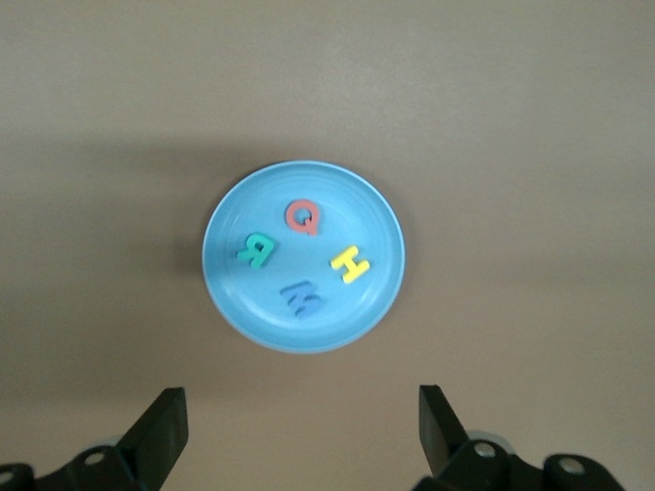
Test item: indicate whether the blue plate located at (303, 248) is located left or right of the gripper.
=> left
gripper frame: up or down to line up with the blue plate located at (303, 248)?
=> up
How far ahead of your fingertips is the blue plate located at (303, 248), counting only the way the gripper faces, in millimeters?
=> about 247 millimeters
